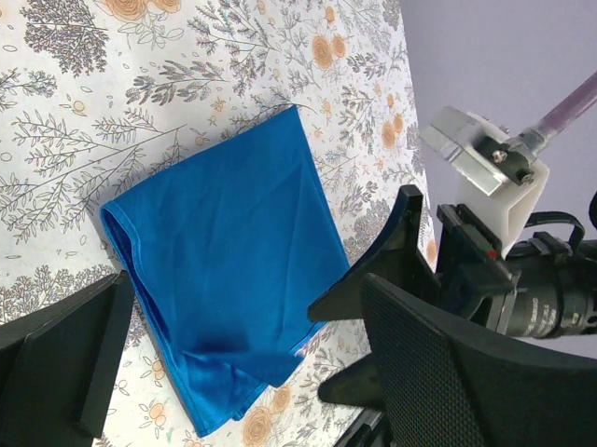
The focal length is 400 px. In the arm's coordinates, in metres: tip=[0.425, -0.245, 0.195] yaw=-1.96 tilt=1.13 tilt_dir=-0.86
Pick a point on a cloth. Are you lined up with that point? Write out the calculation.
Cloth: pixel (221, 228)
Where the gripper would land, going straight down: (65, 265)
Error right in the picture ≈ 0.136 m
Error up in the picture ≈ 0.031 m
Picture right, in the arm's axes = (cos(yaw), sin(yaw)) = (cos(-1.96), sin(-1.96)) = (-0.379, -0.925)
Picture up, in the arm's axes = (-sin(yaw), cos(yaw)) = (0.925, -0.379)
Move = error right × picture right + error up × picture up = 0.136 × (-0.379, -0.925) + 0.031 × (0.925, -0.379) = (-0.023, -0.138) m
Target = tip + move = (0.425, -0.245) + (-0.023, -0.138) = (0.402, -0.383) m
Length of the move = √((-0.023)² + (-0.138)²) = 0.140 m
Lined up (within 0.02 m)? 0.140 ≥ 0.02, so no
